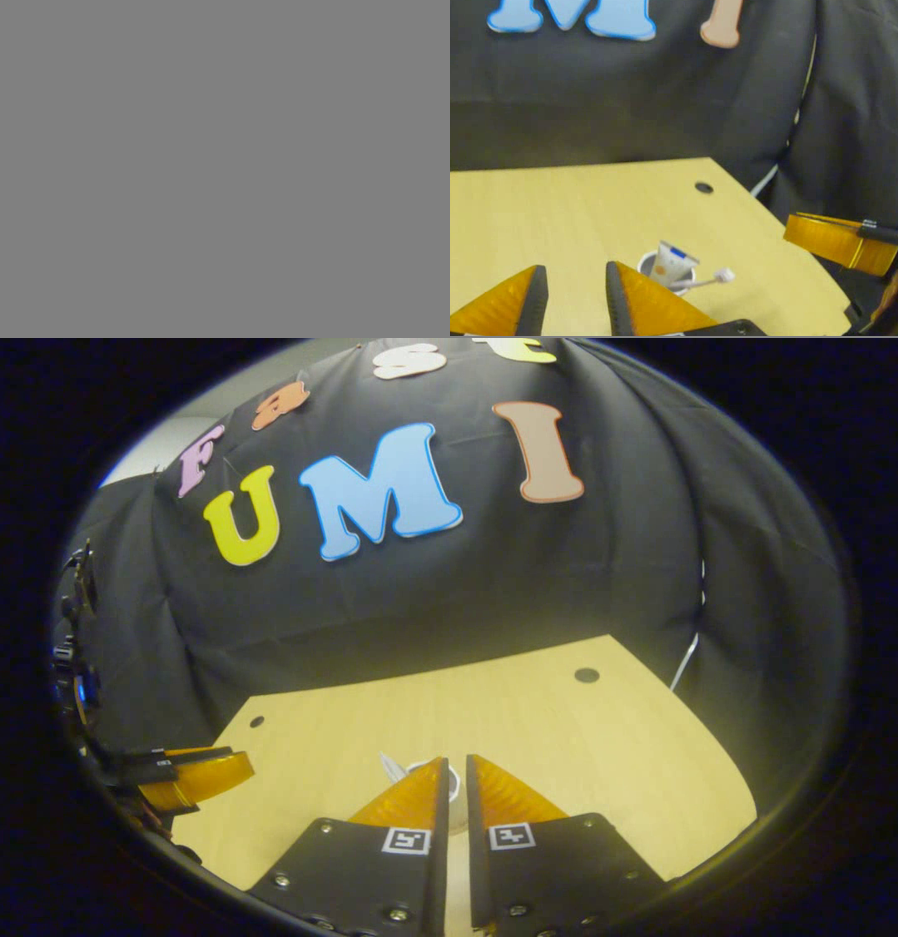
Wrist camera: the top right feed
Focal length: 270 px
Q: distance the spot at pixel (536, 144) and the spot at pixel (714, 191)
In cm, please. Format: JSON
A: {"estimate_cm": 65.1}
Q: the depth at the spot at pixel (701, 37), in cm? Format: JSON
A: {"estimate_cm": 70.6}
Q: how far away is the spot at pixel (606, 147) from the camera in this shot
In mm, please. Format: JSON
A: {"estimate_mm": 746}
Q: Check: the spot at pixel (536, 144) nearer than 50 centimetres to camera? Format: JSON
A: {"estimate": false}
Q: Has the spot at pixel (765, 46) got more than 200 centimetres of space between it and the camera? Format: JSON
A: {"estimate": false}
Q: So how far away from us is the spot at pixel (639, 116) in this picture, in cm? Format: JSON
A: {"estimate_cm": 74.9}
